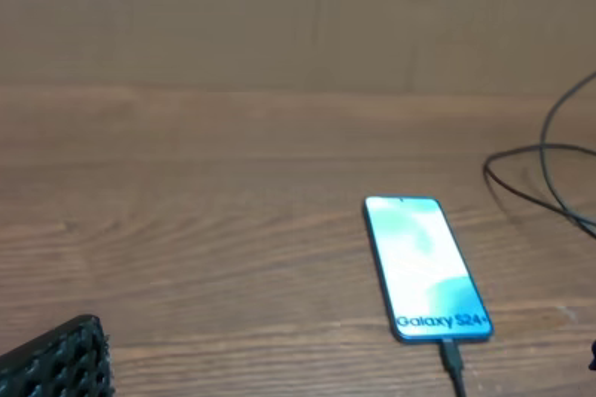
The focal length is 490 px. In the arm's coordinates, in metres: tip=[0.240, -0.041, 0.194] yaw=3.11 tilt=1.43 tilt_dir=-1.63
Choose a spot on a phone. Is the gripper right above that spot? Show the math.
Phone: at (431, 293)
Going straight down, the gripper lands: below the picture
Error right in the picture ≈ 0.104 m
Error up in the picture ≈ 0.195 m
Picture right, in the arm's axes = (cos(yaw), sin(yaw)) = (cos(3.11), sin(3.11)) = (-1.000, 0.032)
Picture up, in the arm's axes = (-sin(yaw), cos(yaw)) = (-0.032, -1.000)
Move = error right × picture right + error up × picture up = 0.104 × (-1.000, 0.032) + 0.195 × (-0.032, -1.000) = (-0.110, -0.192) m
New position = tip + move = (0.240, -0.041) + (-0.110, -0.192) = (0.130, -0.233) m
Length of the move = √((-0.110)² + (-0.192)²) = 0.221 m
Lined up (within 0.02 m)? 0.221 ≥ 0.02, so no
